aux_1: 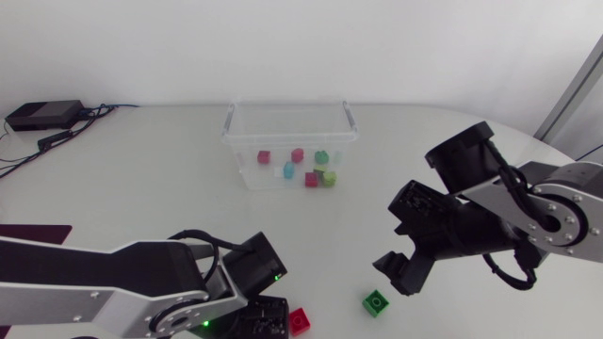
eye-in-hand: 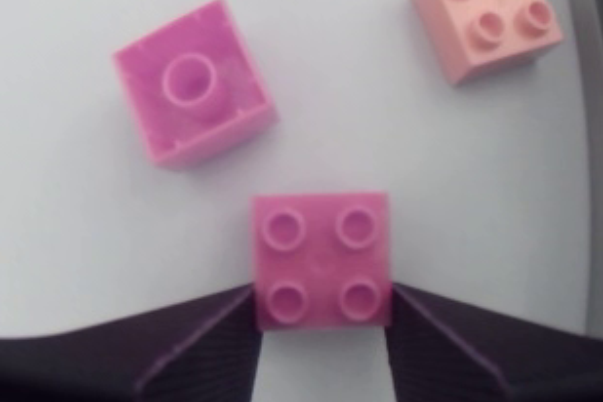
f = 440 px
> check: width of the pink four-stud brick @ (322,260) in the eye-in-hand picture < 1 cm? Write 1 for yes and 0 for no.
0
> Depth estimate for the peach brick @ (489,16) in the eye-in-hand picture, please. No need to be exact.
10 cm
